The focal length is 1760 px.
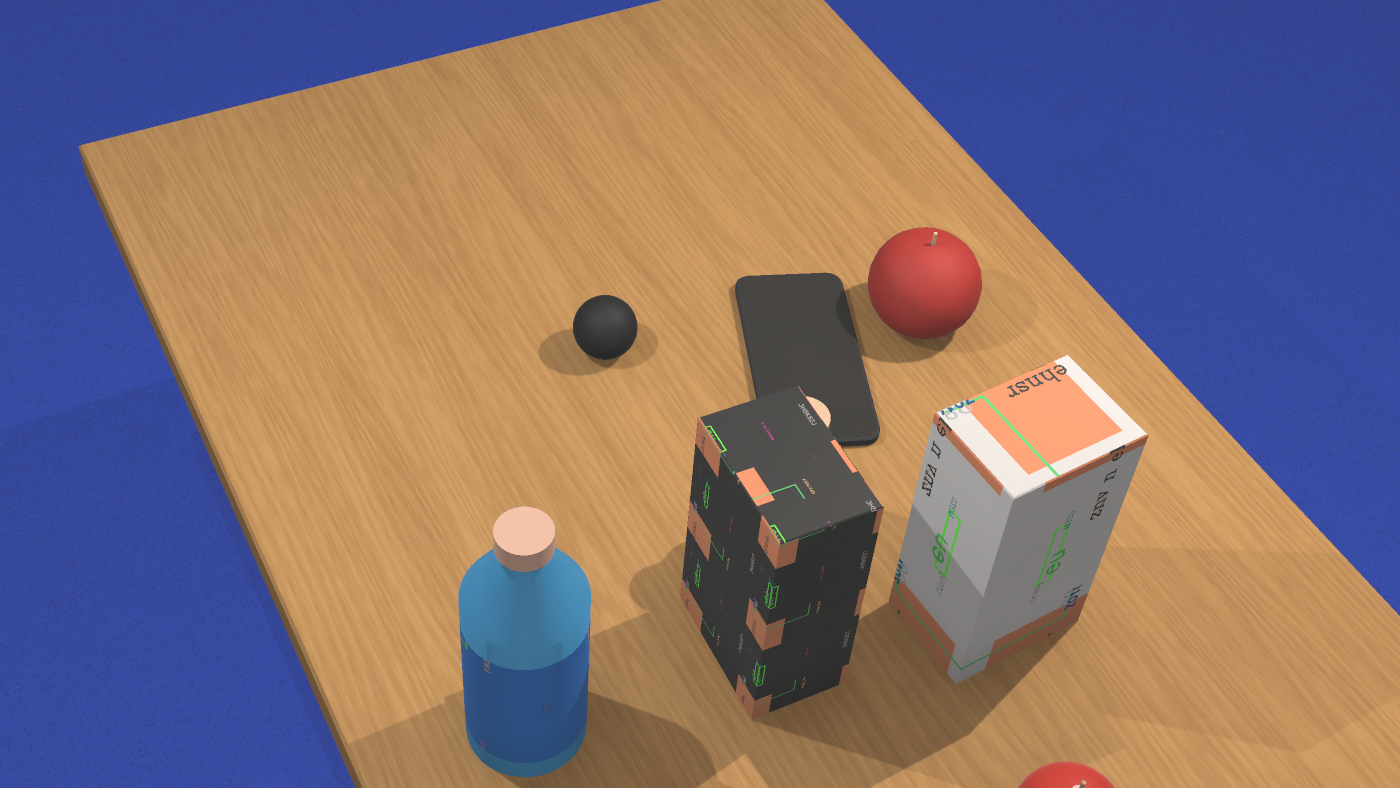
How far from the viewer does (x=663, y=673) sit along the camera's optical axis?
1.007 meters

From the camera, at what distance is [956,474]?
93.1 centimetres

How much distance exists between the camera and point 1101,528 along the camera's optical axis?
97.7 cm

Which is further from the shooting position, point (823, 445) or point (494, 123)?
point (494, 123)

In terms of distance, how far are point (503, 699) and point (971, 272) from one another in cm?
45.3

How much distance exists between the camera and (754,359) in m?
1.170

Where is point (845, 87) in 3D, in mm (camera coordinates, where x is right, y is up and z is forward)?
(115, 242, 1391)

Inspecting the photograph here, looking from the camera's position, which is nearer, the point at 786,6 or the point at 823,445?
the point at 823,445

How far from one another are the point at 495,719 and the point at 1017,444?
0.308 m

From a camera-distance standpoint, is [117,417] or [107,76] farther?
[107,76]

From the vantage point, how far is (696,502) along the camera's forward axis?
0.967 meters

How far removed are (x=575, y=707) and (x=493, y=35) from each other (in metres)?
2.139

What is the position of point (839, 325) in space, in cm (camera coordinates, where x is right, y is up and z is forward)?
(9.5, 4.7, 119.7)

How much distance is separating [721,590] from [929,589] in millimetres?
123

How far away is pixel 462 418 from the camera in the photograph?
44.43 inches

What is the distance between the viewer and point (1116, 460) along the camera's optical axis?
0.927 meters

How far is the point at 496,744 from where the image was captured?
36.87 inches
